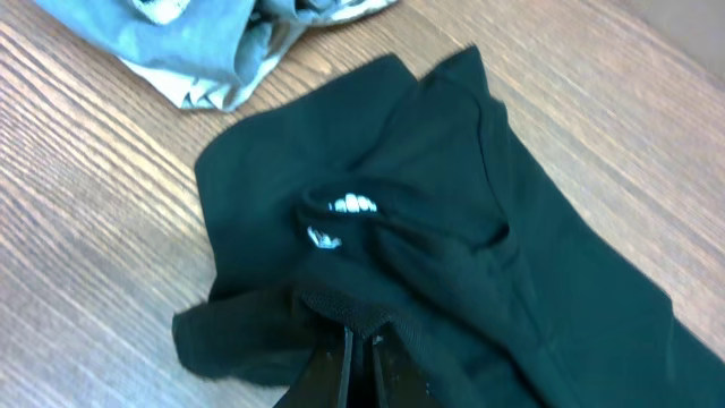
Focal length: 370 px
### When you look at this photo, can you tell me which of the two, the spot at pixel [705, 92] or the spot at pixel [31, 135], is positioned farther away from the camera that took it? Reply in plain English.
The spot at pixel [705, 92] is deeper.

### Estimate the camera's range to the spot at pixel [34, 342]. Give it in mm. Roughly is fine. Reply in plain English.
Somewhere near 197 millimetres.

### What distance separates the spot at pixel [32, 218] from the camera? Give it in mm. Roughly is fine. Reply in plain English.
That's 210 millimetres.

